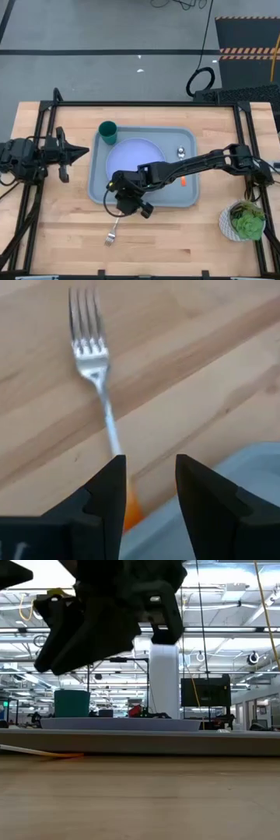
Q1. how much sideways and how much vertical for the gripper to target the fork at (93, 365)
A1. left 0.038 meters; up 0.024 meters

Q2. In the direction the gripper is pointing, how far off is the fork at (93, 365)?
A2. 0.125 meters

